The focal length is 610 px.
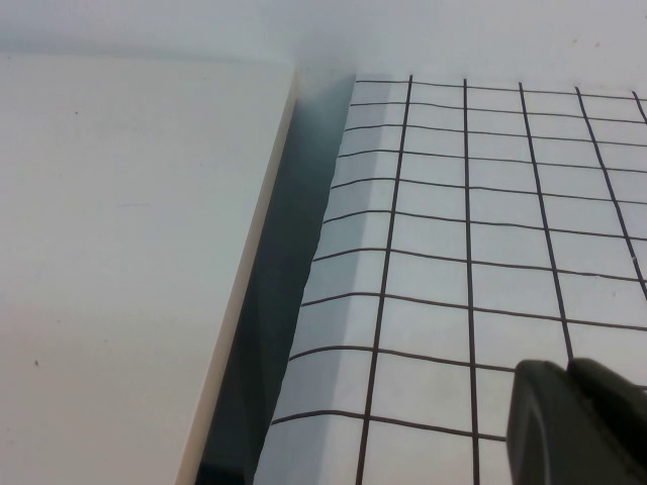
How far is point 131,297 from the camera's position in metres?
0.383

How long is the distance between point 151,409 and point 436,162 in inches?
12.68

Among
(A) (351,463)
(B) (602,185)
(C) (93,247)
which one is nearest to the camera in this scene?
(A) (351,463)

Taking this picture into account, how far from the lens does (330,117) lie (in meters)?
0.685

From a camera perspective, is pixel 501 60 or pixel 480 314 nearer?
pixel 480 314

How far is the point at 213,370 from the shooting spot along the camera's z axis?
0.359 m

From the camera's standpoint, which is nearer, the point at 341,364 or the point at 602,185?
the point at 341,364

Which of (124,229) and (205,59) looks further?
(205,59)

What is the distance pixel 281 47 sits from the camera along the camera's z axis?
619 millimetres

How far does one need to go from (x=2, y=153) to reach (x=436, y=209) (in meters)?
0.344

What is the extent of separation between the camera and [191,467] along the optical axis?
1.050 ft

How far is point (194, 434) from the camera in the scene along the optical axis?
0.329 m

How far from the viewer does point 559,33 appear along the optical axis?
2.031 feet

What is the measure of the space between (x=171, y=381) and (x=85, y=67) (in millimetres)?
379

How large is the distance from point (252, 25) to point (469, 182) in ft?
0.863

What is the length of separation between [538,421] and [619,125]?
22.93 inches

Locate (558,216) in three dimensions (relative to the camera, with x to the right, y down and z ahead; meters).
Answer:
(0.188, -0.026, 0.500)

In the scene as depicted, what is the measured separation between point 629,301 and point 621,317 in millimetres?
19

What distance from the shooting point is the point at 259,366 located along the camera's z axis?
82.1 centimetres

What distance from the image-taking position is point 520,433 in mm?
121

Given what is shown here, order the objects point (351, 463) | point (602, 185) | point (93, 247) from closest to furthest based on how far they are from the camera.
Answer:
point (351, 463) < point (93, 247) < point (602, 185)

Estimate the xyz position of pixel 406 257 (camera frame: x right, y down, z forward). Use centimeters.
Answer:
(5.8, 0.6, 44.3)

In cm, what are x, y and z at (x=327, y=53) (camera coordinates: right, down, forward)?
(0.1, -19.8, 62.5)
